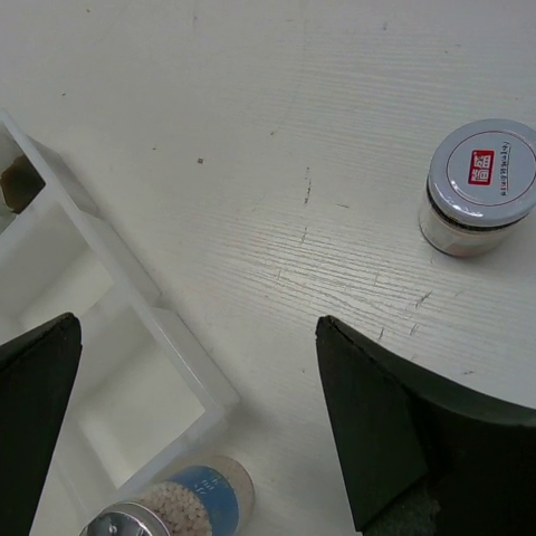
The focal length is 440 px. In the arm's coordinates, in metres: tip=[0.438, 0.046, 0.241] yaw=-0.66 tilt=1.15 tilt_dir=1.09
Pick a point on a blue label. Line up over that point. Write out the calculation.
Blue label: pixel (210, 486)
Where the gripper would land: (311, 355)
Error right in the image ~ -0.061 m
Error up in the image ~ -0.092 m
Image right, in the arm's axes = (cos(yaw), sin(yaw)) = (cos(-0.66), sin(-0.66)) = (0.790, -0.613)
Image up, in the arm's axes = (-sin(yaw), cos(yaw)) = (0.613, 0.790)
Move = error right * image right + error up * image up = -0.061 * (0.790, -0.613) + (-0.092) * (0.613, 0.790) = (-0.105, -0.035) m
Goal = tip + move = (0.438, 0.046) + (-0.105, -0.035) = (0.333, 0.011) m
Distance to move = sqrt((-0.105)**2 + (-0.035)**2) = 0.111 m
Lined up before the move (within 0.02 m)? 0.111 >= 0.02, so no
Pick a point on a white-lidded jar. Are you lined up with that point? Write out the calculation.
White-lidded jar: pixel (493, 166)
Where the gripper would land: (311, 355)
Error right in the image ~ 0.123 m
Error up in the image ~ 0.098 m
Image right, in the arm's axes = (cos(yaw), sin(yaw)) = (cos(-0.66), sin(-0.66)) = (0.790, -0.613)
Image up, in the arm's axes = (-sin(yaw), cos(yaw)) = (0.613, 0.790)
Move = error right * image right + error up * image up = 0.123 * (0.790, -0.613) + 0.098 * (0.613, 0.790) = (0.157, 0.002) m
Goal = tip + move = (0.438, 0.046) + (0.157, 0.002) = (0.595, 0.048) m
Distance to move = sqrt(0.157**2 + 0.002**2) = 0.157 m
Lined up (within 0.02 m)? 0.157 >= 0.02, so no
